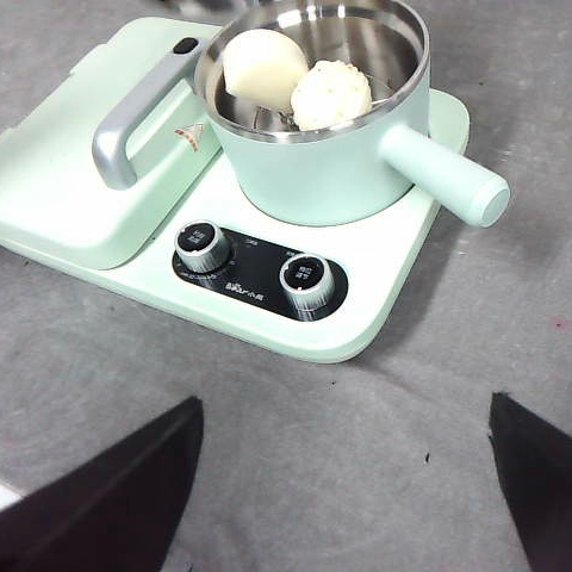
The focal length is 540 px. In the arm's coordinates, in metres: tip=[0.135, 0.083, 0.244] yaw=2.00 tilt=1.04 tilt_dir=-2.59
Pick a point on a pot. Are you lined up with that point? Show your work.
Pot: pixel (311, 168)
Going straight down, the gripper lands: below the picture
Offset right in the picture ≈ -0.043 m
Offset up in the picture ≈ 0.210 m
Picture right, in the arm's axes = (cos(yaw), sin(yaw)) = (cos(2.00), sin(2.00)) = (-0.416, 0.909)
Picture up, in the arm's axes = (-sin(yaw), cos(yaw)) = (-0.909, -0.416)
Move = offset right · picture right + offset up · picture up = -0.043 · (-0.416, 0.909) + 0.210 · (-0.909, -0.416) = (-0.173, -0.126) m
Target = tip + move = (0.135, 0.083) + (-0.173, -0.126) = (-0.038, -0.043) m
Length of the move = √((-0.173)² + (-0.126)²) = 0.214 m
Lined up (within 0.02 m)? 0.214 ≥ 0.02, so no
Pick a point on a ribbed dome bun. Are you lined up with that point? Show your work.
Ribbed dome bun: pixel (330, 93)
Going straight down, the gripper lands: below the picture
Offset right in the picture ≈ -0.028 m
Offset up in the picture ≈ 0.256 m
Picture right, in the arm's axes = (cos(yaw), sin(yaw)) = (cos(2.00), sin(2.00)) = (-0.416, 0.909)
Picture up, in the arm's axes = (-sin(yaw), cos(yaw)) = (-0.909, -0.416)
Move = offset right · picture right + offset up · picture up = -0.028 · (-0.416, 0.909) + 0.256 · (-0.909, -0.416) = (-0.221, -0.132) m
Target = tip + move = (0.135, 0.083) + (-0.221, -0.132) = (-0.086, -0.049) m
Length of the move = √((-0.221)² + (-0.132)²) = 0.257 m
Lined up (within 0.02 m)? 0.257 ≥ 0.02, so no
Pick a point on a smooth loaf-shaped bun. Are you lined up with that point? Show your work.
Smooth loaf-shaped bun: pixel (263, 63)
Going straight down, the gripper lands: below the picture
Offset right in the picture ≈ -0.072 m
Offset up in the picture ≈ 0.287 m
Picture right, in the arm's axes = (cos(yaw), sin(yaw)) = (cos(2.00), sin(2.00)) = (-0.416, 0.909)
Picture up, in the arm's axes = (-sin(yaw), cos(yaw)) = (-0.909, -0.416)
Move = offset right · picture right + offset up · picture up = -0.072 · (-0.416, 0.909) + 0.287 · (-0.909, -0.416) = (-0.231, -0.185) m
Target = tip + move = (0.135, 0.083) + (-0.231, -0.185) = (-0.096, -0.102) m
Length of the move = √((-0.231)² + (-0.185)²) = 0.296 m
Lined up (within 0.02 m)? 0.296 ≥ 0.02, so no
